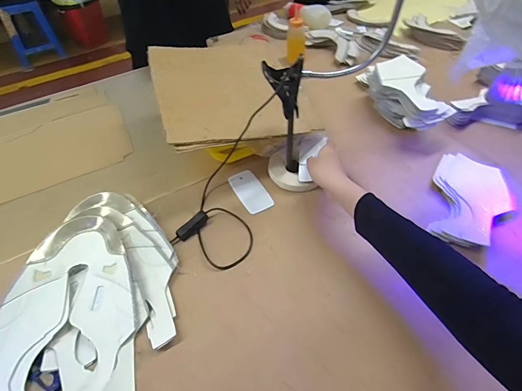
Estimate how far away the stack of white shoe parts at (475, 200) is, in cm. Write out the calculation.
Edge pixels: (462, 154), (462, 246)
True size: about 14.8 cm
Apparent size = 246 - 154 = 92 px
Focal length: about 330 px
Depth = focal length * true size / apparent size = 330 * 14.8 / 92 = 53.1 cm
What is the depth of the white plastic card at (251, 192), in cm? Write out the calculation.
Edge pixels: (237, 173), (263, 210)
True size: about 8.8 cm
Apparent size = sqrt((263 - 237)^2 + (210 - 173)^2) = 45 px
Depth = focal length * true size / apparent size = 330 * 8.8 / 45 = 64.5 cm
